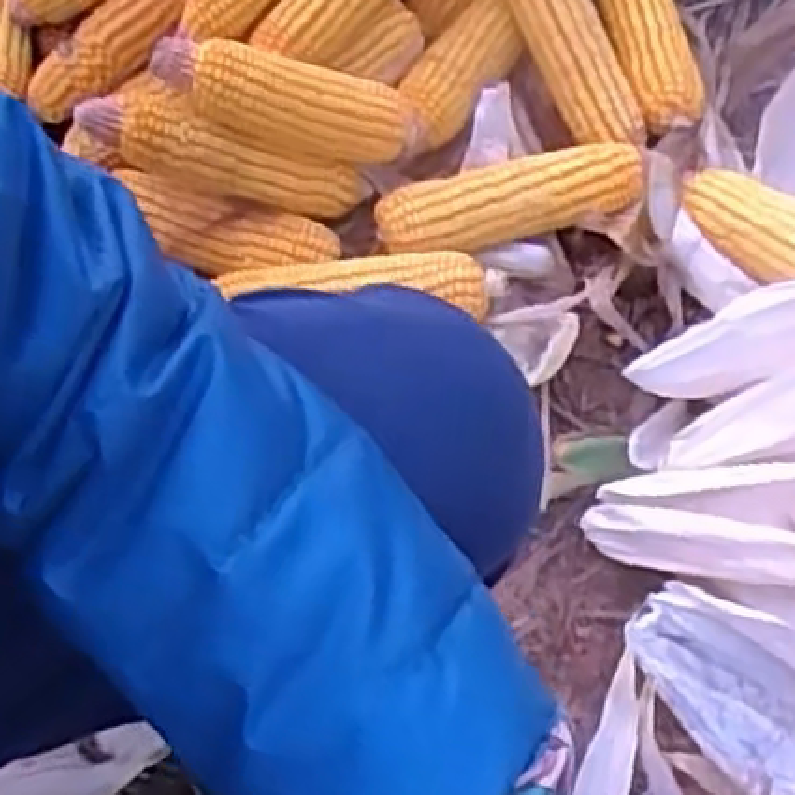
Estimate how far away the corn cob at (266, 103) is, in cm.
81.6
